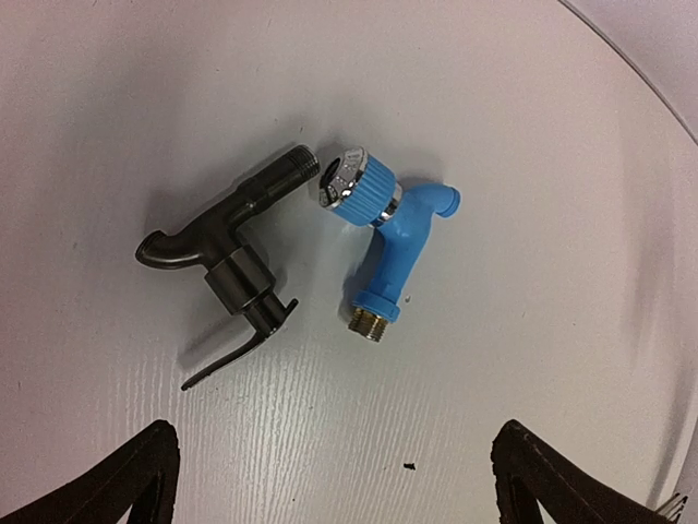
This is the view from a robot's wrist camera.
Query: If the box drawn around the dark metal faucet located at (238, 277) is expanded until it covers the blue faucet located at (360, 188) too, which vertical edge of the box stays where it was, the left or right one?
1) right
2) left
Result: 2)
Query: Which vertical line of a 3x3 composition grid lies closer to the dark metal faucet located at (238, 277): left or right?
1) right
2) left
Result: 2)
